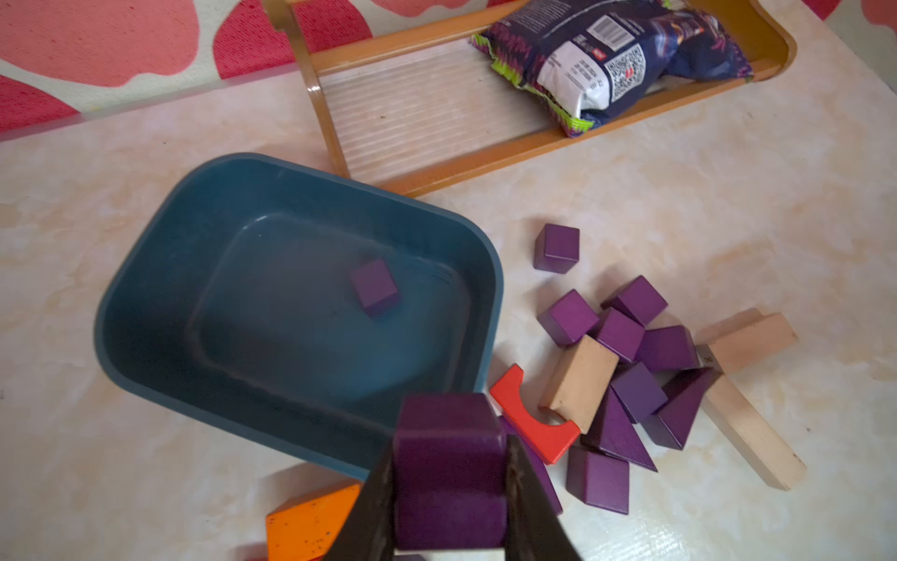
> Estimate the distance that separates the storage bin at column 155, row 291 and the counter at column 122, row 461.
A. 6.5 centimetres
B. 11.8 centimetres
B
